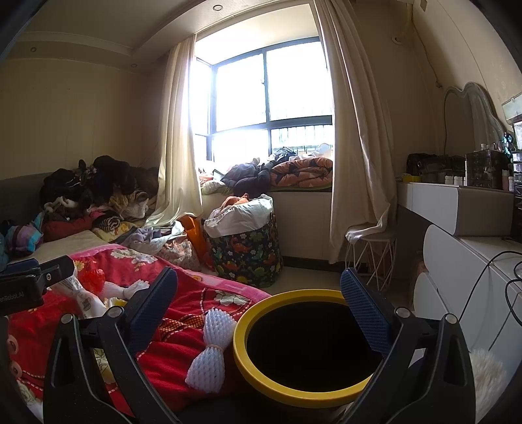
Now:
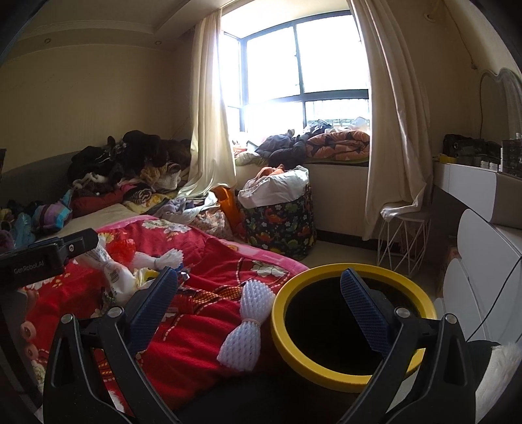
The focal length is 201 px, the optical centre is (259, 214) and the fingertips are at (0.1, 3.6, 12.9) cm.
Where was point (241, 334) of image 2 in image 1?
[205, 359]
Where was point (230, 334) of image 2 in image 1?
[195, 359]
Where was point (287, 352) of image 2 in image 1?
[251, 376]
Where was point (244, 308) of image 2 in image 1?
[207, 335]
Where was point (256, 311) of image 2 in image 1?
[218, 338]
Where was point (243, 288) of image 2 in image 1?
[206, 317]
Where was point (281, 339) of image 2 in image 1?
[243, 364]
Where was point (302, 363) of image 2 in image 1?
[267, 385]
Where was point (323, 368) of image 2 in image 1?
[291, 390]
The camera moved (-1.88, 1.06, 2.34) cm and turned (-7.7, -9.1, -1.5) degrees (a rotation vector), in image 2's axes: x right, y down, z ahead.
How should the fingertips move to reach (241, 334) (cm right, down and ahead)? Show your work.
Same point in image 1: (205, 359)
Lens distortion: too large to triangulate
Depth ≈ 22.6 cm
Right of the camera ≈ -2.4 cm
Down from the camera ≈ 15.7 cm
Offset = (right, down, depth) - fingertips = (-2.4, 15.7, 22.6) - (0.1, 3.6, 12.9) = (-2.5, 12.1, 9.7) cm
Between the fingers? no
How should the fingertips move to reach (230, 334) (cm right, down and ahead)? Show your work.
Same point in image 1: (195, 359)
Lens distortion: too large to triangulate
Depth ≈ 23.3 cm
Right of the camera ≈ -4.0 cm
Down from the camera ≈ 16.2 cm
Offset = (right, down, depth) - fingertips = (-4.0, 16.2, 23.3) - (0.1, 3.6, 12.9) = (-4.1, 12.6, 10.4) cm
Between the fingers? no
